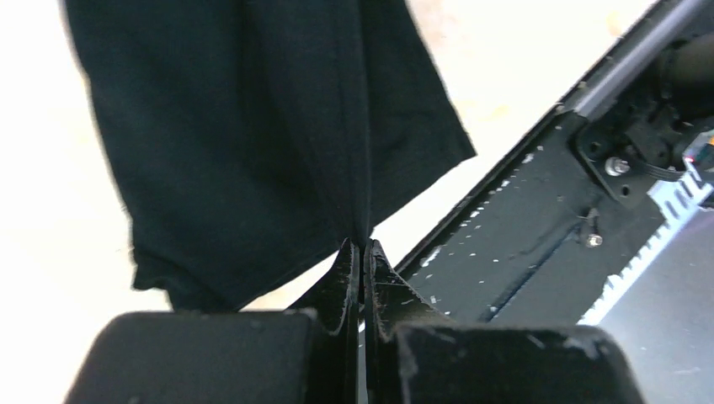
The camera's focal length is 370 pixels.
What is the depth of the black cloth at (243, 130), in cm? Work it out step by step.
True span ~ 19.4 cm
Edge pixels: (110, 164), (441, 82)
Apparent span = sqrt((441 - 110)**2 + (164 - 82)**2) = 341 px
Depth = focal length * true span / apparent span = 370 * 19.4 / 341 = 21.0 cm
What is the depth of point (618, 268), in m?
0.263
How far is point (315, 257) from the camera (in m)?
0.215
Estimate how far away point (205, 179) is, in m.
0.197
